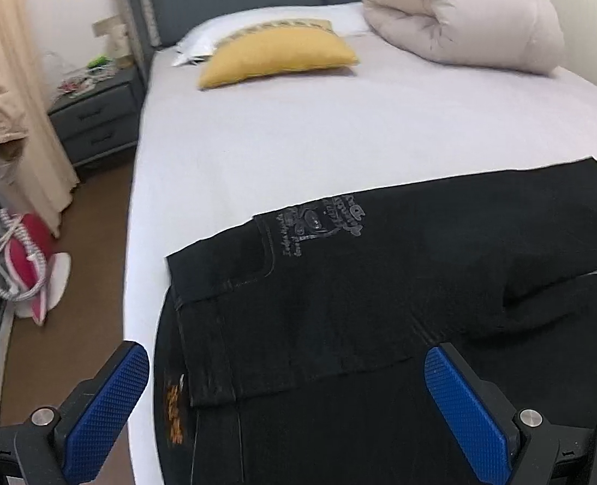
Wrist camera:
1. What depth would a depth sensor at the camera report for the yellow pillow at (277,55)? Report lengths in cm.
90.1cm
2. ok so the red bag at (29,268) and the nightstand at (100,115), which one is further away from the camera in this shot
the nightstand
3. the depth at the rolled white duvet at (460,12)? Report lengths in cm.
86.0cm
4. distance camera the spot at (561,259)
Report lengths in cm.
33.8cm
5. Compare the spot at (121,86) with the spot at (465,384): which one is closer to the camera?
the spot at (465,384)
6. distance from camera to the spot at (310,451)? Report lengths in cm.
23.2cm
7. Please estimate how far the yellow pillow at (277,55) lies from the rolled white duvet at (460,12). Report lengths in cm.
65.3cm
